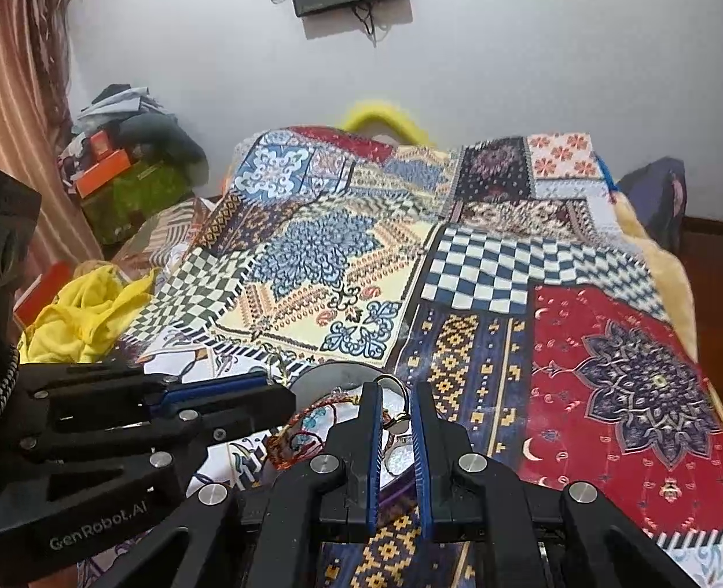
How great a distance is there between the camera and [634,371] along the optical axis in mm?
175

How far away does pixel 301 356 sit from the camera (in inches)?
10.47

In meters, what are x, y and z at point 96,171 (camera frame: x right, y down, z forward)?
(-1.157, -0.534, 1.173)

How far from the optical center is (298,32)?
3.626 feet

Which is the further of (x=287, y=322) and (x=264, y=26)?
(x=264, y=26)

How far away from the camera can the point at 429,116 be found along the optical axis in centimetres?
123.0

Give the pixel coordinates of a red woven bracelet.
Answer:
(298,435)

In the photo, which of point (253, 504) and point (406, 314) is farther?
point (406, 314)

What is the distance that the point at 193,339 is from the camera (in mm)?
293

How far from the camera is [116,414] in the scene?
117 millimetres

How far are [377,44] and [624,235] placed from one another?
112.6cm

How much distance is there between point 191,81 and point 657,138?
6.617ft

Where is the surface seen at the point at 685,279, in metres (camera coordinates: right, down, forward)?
(0.396, -0.023, 0.307)

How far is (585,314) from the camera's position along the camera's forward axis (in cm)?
22.7

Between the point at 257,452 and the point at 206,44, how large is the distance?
5.484ft

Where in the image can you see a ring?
(392, 383)

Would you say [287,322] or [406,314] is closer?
[406,314]

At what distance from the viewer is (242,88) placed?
4.309ft
